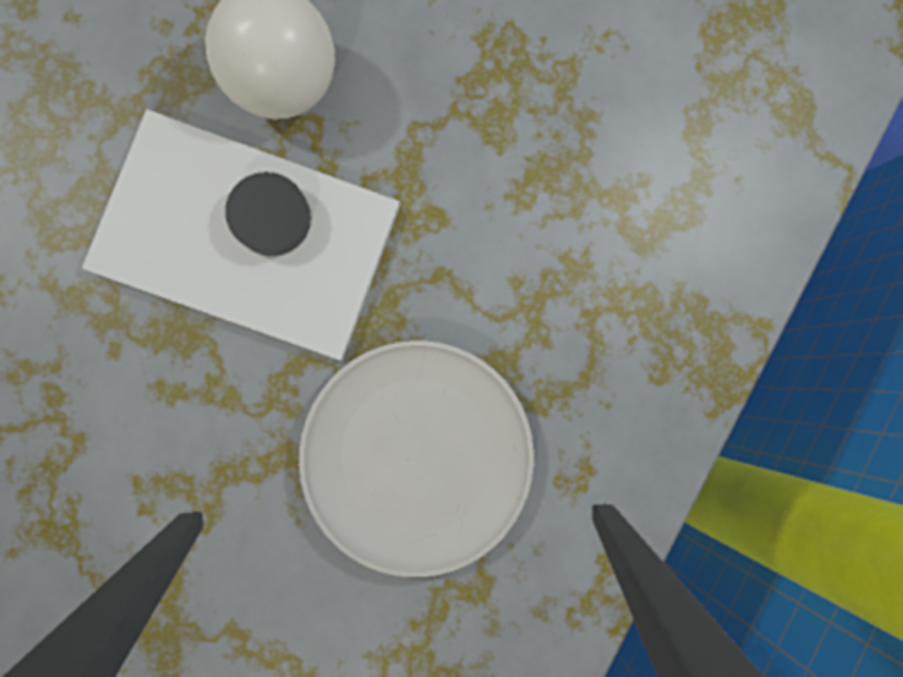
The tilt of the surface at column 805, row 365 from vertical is 0°.
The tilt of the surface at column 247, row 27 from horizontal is 10°.
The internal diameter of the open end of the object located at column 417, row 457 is 13 cm.
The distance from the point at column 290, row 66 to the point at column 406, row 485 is 23 cm.
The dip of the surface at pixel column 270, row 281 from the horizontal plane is 0°.
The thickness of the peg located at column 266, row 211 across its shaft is 4 cm.
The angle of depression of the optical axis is 85°.
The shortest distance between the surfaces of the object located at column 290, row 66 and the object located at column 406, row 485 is 14 cm.
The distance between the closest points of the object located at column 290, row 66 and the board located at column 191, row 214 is 2 cm.
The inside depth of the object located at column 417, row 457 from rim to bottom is 1 cm.
